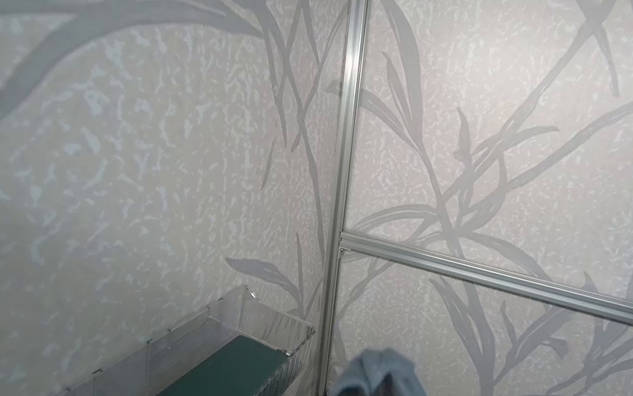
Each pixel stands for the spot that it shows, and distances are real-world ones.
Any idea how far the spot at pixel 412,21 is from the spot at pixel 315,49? 21.5 centimeters
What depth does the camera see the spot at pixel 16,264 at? 26.6 centimeters
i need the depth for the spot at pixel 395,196 70.3 centimeters
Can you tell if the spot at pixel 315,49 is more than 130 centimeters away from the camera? no
